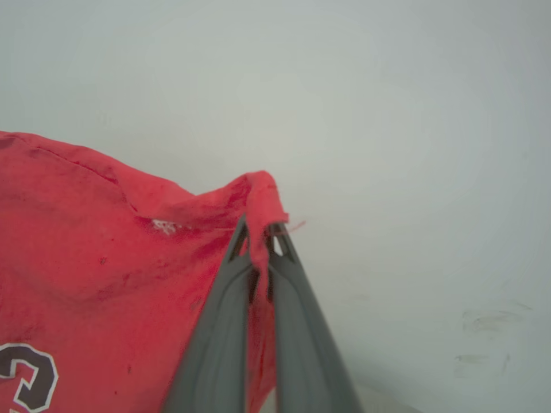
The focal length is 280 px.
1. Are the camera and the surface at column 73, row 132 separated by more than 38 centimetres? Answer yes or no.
yes
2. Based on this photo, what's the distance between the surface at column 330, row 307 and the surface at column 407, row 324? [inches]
approx. 5.3 inches
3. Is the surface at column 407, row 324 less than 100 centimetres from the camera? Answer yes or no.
yes
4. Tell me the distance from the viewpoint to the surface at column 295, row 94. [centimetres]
approx. 40.3 centimetres
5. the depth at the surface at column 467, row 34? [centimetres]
approx. 32.8 centimetres
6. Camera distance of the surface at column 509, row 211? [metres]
approx. 0.394 metres
